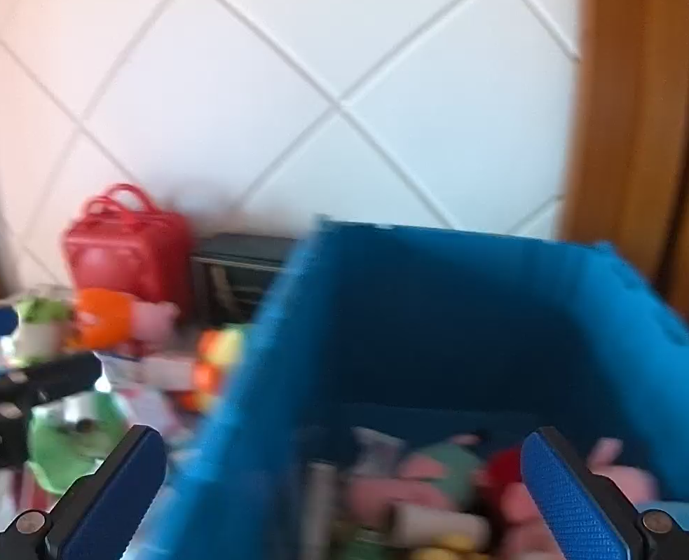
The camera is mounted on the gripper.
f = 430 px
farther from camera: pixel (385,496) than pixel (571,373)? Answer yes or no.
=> No.
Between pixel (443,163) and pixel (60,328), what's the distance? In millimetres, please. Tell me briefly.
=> I'd say 761 mm.
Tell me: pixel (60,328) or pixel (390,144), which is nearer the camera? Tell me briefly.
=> That's pixel (60,328).
